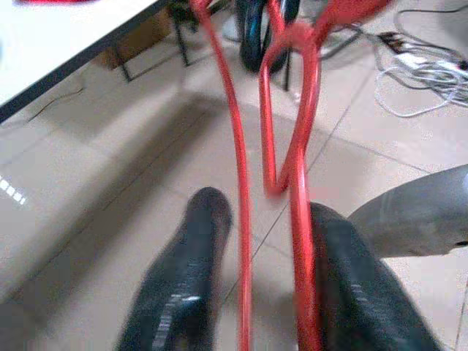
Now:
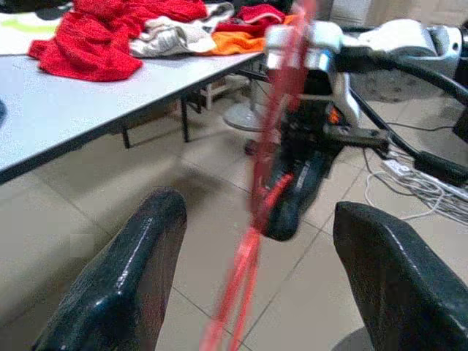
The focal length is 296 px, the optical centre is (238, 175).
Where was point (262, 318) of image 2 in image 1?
[279, 220]
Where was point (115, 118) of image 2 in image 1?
[100, 39]
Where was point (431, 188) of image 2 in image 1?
[448, 77]
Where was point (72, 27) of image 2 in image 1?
out of view
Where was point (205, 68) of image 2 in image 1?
out of view
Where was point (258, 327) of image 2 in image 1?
[276, 228]
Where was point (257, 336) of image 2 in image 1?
[276, 235]
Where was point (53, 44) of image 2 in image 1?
out of view
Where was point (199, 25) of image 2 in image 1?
out of view
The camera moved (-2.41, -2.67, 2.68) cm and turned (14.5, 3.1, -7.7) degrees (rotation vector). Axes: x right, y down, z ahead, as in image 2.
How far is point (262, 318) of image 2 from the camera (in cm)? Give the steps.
Same point in image 1: (279, 220)
Lens distortion: small
Corrected for the turn = (279, 220) rotated by (-14.5, -3.1, 7.7) degrees = (253, 305)
Shift in y = 305 − 318 = -13 px
Pixels from centre = 305 − 175 = 130 px
Depth = (focal length × move down − pixels from centre × move ahead) / shift = (296 × (-2.67) − 130 × 2.68) / (-13) = (-790.32 − 348.4) / (-13) = -1138.72 / (-13) = 87.6 cm
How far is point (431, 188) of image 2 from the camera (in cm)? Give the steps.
Same point in image 1: (448, 77)
Lens distortion: small
Corrected for the turn = (448, 77) rotated by (-14.5, -3.1, 7.7) degrees = (423, 182)
Shift in x = 423 − 431 = -8 px, too small to triangulate
Estimated depth ≈ 148.6 cm
